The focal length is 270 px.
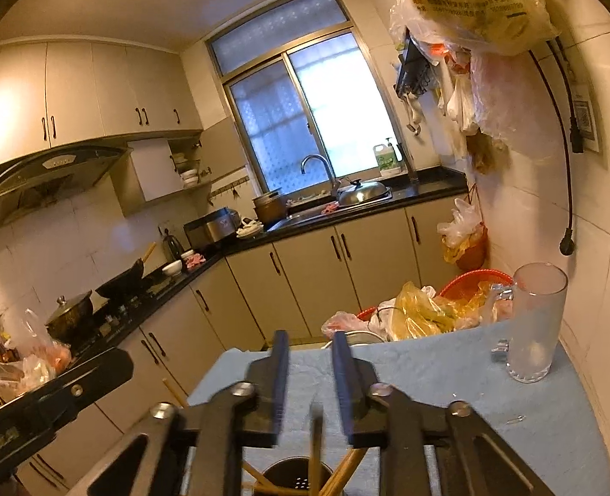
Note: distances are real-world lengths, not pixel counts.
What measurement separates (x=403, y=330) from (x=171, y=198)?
6.093 ft

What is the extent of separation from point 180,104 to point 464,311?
2.183 meters

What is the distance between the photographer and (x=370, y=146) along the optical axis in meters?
1.747

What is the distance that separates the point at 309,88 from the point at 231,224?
45.64 inches

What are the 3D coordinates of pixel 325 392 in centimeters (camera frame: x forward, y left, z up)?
(38.2, -3.3, -23.3)

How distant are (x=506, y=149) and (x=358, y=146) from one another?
4.325 feet

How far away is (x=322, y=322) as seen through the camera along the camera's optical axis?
5.224 feet

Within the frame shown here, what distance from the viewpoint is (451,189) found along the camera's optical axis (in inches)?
43.28

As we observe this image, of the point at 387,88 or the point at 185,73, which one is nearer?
the point at 387,88

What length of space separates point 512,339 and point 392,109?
1688 mm

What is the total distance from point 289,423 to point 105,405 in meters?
0.863

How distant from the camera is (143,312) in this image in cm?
98.1

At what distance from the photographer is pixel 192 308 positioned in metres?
1.257

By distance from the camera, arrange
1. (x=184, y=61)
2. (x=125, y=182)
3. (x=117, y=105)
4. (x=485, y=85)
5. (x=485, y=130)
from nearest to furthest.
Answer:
(x=485, y=85)
(x=485, y=130)
(x=117, y=105)
(x=125, y=182)
(x=184, y=61)

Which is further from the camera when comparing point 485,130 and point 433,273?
point 433,273

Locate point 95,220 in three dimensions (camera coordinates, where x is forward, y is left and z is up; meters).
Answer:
(1.268, 1.311, 0.207)

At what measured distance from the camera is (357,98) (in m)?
1.651

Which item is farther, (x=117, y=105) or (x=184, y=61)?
(x=184, y=61)

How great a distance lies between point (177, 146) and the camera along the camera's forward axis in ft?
6.131

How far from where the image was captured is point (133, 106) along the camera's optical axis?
1.227m

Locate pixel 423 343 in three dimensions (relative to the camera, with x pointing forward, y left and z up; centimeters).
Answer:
(40.5, -20.7, -16.4)

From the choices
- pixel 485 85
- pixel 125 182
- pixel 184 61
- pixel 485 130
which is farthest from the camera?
pixel 184 61

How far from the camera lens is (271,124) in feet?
6.301
